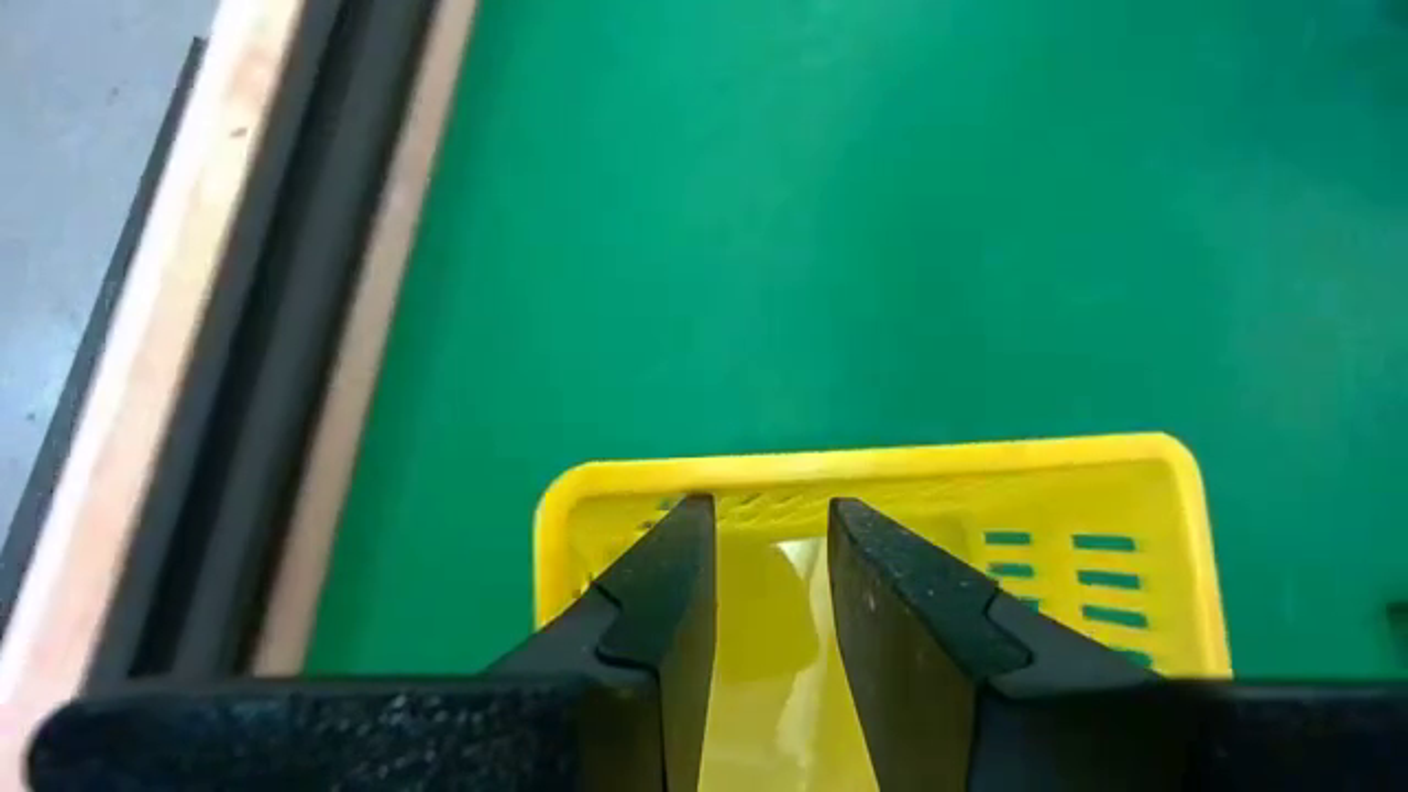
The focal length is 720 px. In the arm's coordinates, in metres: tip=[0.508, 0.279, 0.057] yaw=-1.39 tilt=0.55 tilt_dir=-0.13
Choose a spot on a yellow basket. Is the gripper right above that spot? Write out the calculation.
Yellow basket: at (1072, 515)
Going straight down, the gripper lands at: (759, 527)
Gap right in the image ≈ 0.066 m
Gap up in the image ≈ 0.002 m
Image right, in the arm's axes = (cos(yaw), sin(yaw)) = (cos(-1.39), sin(-1.39)) = (0.180, -0.984)
Image up, in the arm's axes = (-sin(yaw), cos(yaw)) = (0.984, 0.180)
Move = gap right × image right + gap up × image up = 0.066 × (0.180, -0.984) + 0.002 × (0.984, 0.180) = (0.014, -0.065) m
Goal = tip + move = (0.508, 0.279) + (0.014, -0.065) = (0.522, 0.214) m
Length of the move = √(0.014² + (-0.065)²) = 0.066 m
Lined up (within 0.02 m)? 0.066 ≥ 0.02, so no
